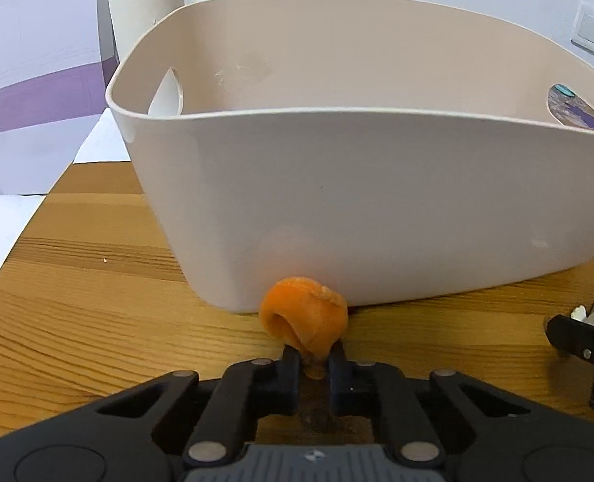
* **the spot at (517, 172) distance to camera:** 11 cm
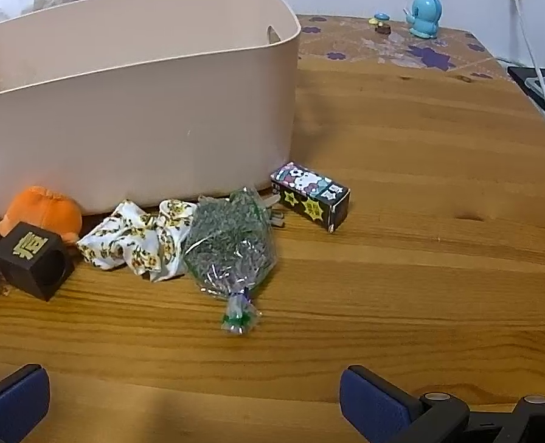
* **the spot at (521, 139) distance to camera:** 41 cm
